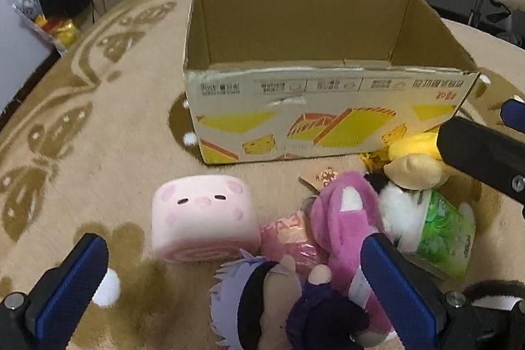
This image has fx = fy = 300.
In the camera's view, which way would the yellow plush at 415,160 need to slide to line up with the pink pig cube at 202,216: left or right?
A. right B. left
B
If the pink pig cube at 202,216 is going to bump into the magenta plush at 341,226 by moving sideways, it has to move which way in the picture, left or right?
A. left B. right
B
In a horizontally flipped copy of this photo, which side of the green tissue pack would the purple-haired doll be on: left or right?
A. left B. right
B
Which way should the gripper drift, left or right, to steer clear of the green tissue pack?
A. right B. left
B
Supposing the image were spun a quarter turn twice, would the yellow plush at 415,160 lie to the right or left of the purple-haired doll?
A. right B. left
B
